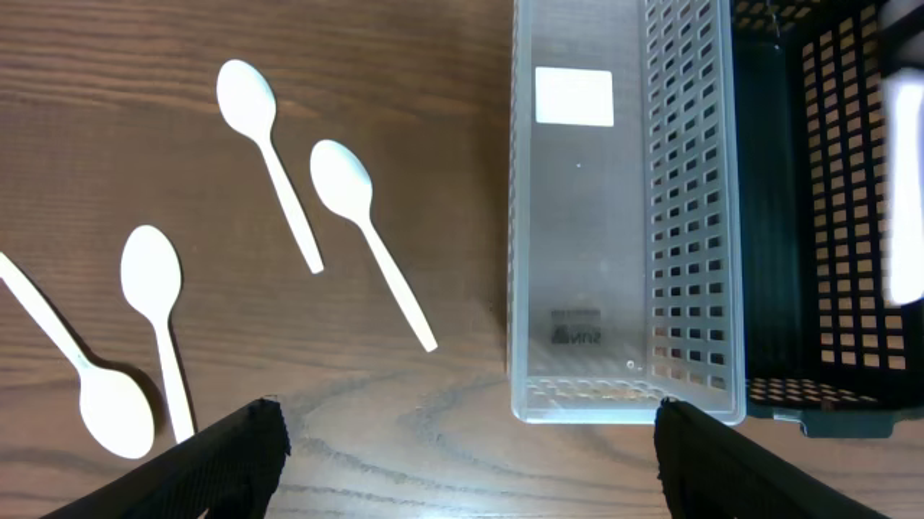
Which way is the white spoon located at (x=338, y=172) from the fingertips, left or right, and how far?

91 mm left

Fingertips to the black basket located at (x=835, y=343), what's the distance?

around 347 mm

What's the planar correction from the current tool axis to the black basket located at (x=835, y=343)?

259 mm right, 124 mm down

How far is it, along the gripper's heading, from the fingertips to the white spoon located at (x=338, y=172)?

around 256 mm

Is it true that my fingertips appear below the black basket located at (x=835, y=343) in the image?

yes

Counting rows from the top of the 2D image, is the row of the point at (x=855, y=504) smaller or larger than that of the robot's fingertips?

larger

